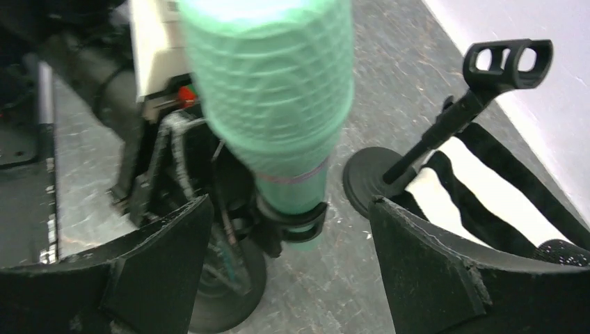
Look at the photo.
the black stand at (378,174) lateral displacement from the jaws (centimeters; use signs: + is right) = 11.5
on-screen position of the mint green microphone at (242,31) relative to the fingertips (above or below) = above
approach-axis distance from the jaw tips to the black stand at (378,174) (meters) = 0.166
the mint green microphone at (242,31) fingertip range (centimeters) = 10.0
